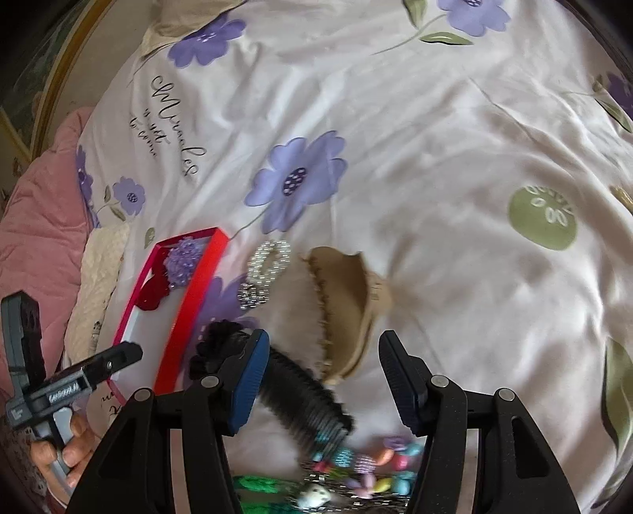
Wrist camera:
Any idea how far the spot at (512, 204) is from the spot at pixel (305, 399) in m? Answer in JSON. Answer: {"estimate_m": 0.221}
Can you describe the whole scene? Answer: A pale sheet printed with flowers, leaves and some cursive writing fills most of the view. Small accessories lie on it, including a shallow open box with scrunchie-like items, a loop of pearly beads, a tan curved object and a pile of colourful beads. Black gripper jaws reach in from the bottom, and a hand is visible at the lower left.
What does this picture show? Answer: It shows a gripper's view of small accessories and beads scattered over a patterned sheet.
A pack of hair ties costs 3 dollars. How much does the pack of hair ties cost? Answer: The pack of hair ties costs 3 dollars.
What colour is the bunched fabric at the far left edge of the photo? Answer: The bunched fabric at the far left is pink.
